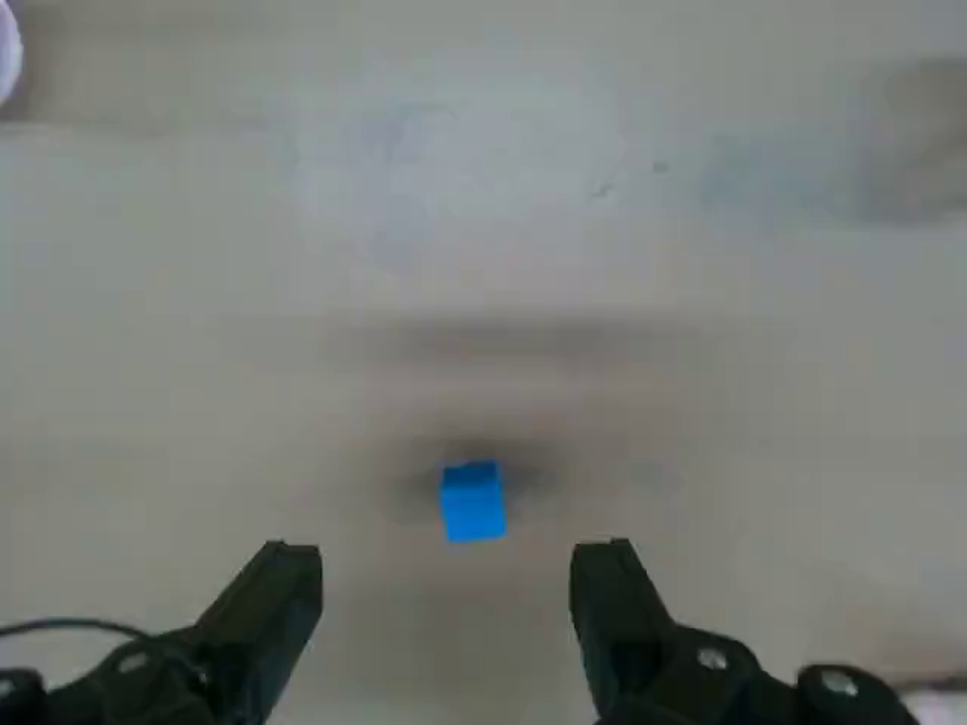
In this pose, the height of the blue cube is 3.9 cm.
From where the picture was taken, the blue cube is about 33.8 cm away.
